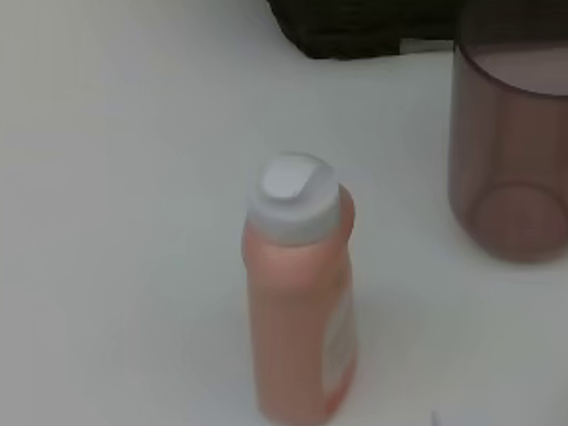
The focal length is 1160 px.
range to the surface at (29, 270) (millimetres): 465
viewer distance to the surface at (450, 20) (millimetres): 525
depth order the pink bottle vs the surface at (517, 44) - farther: surface at (517, 44)
